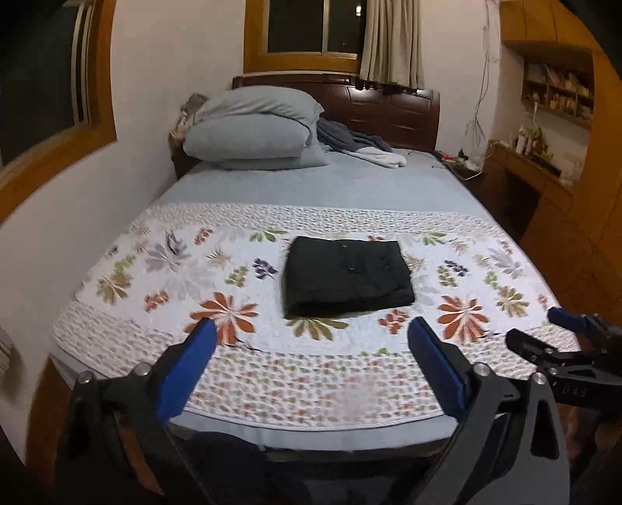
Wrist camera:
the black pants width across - 36.4 centimeters
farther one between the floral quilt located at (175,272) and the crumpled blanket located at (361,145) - the crumpled blanket
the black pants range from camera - 64.6 centimeters
